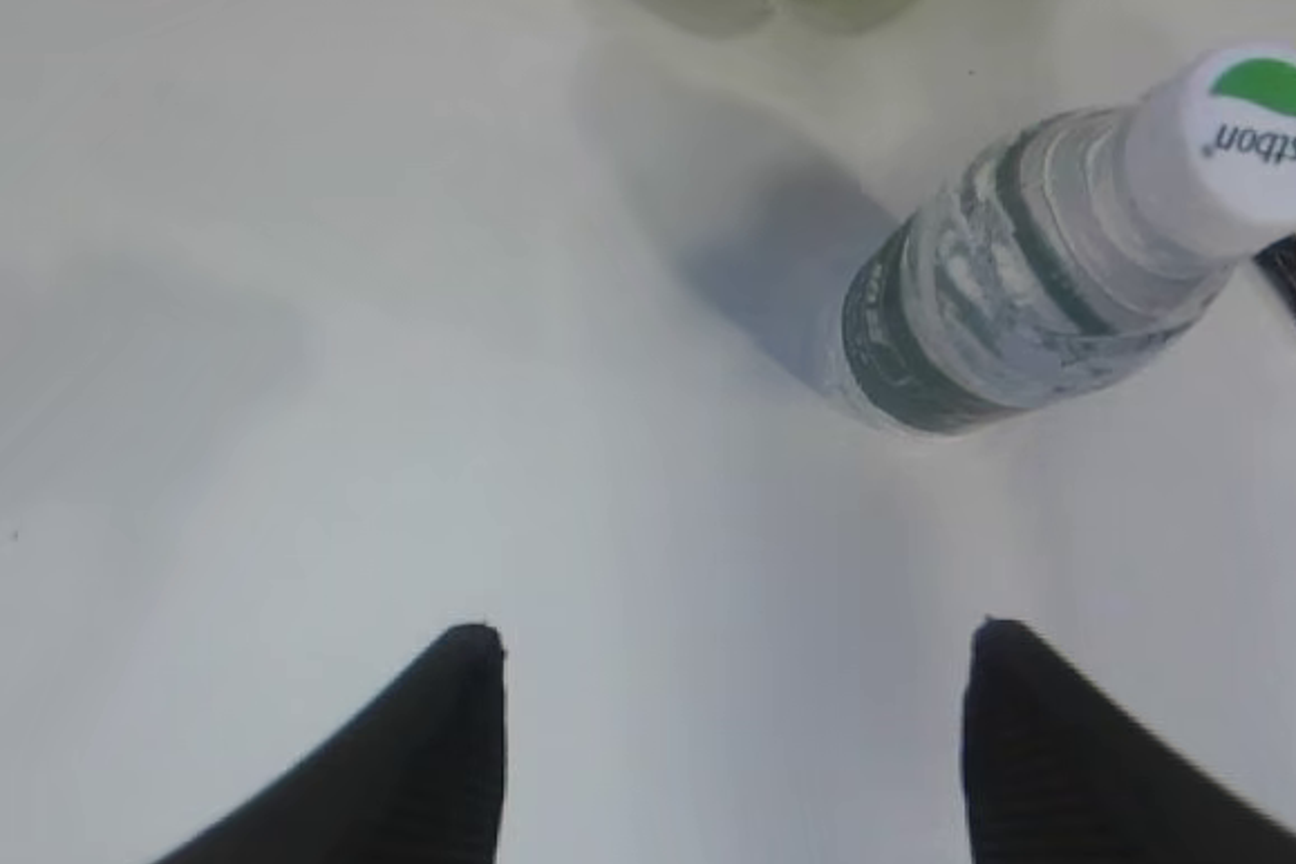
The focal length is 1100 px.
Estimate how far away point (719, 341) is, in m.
0.33
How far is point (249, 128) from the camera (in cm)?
31.2
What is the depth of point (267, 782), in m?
0.29
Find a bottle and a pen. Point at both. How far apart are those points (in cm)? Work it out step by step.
Bottle: at (1097, 229), depth ≈ 19.4 cm
Pen: at (1290, 263), depth ≈ 35.8 cm
Difference across the image ≈ 11.9 cm
Depth difference = 35.8 − 19.4 = 16.4 cm
Total distance = √(difference across the image² + depth difference²) = √(11.9² + 16.4²) = 20.3 cm
